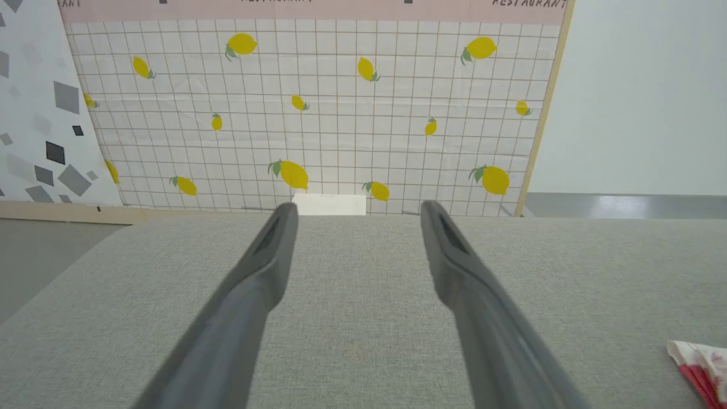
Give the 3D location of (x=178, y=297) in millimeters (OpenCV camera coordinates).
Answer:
(-173, 87, 287)

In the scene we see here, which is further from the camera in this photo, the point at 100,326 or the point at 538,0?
the point at 538,0

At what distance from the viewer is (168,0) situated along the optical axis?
0.685 metres

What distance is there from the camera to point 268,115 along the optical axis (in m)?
0.827

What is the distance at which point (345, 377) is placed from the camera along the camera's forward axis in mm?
224

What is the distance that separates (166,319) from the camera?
0.874ft

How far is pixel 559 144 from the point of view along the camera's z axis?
3.451ft

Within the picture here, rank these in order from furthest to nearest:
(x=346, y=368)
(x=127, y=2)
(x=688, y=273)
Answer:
(x=127, y=2) > (x=688, y=273) > (x=346, y=368)

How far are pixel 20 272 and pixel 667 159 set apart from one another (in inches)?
81.16

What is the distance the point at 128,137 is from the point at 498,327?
1078 mm

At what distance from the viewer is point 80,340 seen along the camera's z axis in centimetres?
24.5

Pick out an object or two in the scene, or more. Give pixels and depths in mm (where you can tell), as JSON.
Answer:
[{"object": "lemon-print panel", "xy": [323, 111], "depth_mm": 824}, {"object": "garment", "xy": [720, 376]}]

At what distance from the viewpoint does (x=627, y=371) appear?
233mm

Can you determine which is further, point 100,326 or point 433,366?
point 100,326

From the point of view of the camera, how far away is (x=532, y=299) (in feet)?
0.964

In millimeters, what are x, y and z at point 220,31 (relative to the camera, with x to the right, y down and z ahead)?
(-348, -421, 722)

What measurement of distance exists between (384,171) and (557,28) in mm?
542

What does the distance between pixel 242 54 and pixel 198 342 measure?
84.2 cm
